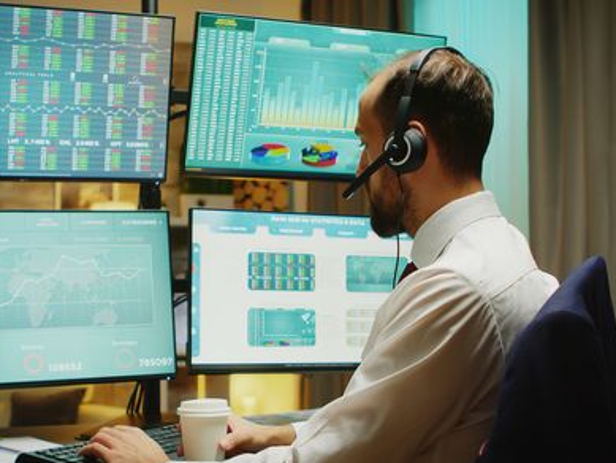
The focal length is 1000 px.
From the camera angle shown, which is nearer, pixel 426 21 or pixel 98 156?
pixel 98 156

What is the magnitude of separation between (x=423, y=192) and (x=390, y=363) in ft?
1.11

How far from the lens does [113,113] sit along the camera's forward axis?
212 cm

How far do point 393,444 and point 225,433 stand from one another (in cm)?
43

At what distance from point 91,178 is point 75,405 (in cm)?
310

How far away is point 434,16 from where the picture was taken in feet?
14.4

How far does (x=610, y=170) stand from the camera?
10.2ft

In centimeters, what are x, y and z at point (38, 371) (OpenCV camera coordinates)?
(-52, 27, 190)

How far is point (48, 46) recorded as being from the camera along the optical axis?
205cm

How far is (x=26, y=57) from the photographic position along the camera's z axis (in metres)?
2.04

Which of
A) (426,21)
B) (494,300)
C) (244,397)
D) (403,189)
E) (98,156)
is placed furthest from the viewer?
(244,397)

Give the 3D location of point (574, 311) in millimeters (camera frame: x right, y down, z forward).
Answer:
(277, 84, 1065)

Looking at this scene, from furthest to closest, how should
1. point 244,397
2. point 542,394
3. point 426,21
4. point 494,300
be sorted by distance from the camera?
point 244,397
point 426,21
point 494,300
point 542,394

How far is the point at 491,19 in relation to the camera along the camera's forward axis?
13.1 ft

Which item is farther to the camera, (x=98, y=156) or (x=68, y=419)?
(x=68, y=419)

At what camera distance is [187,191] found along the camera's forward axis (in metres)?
5.86

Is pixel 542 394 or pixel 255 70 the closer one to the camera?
pixel 542 394

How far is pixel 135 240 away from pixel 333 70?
2.06 feet

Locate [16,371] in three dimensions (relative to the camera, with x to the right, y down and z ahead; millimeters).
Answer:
(-555, 267, 1883)

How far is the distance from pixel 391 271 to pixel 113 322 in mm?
659

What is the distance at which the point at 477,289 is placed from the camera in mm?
1284

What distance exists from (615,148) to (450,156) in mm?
1741

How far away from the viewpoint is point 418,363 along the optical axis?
1246 mm
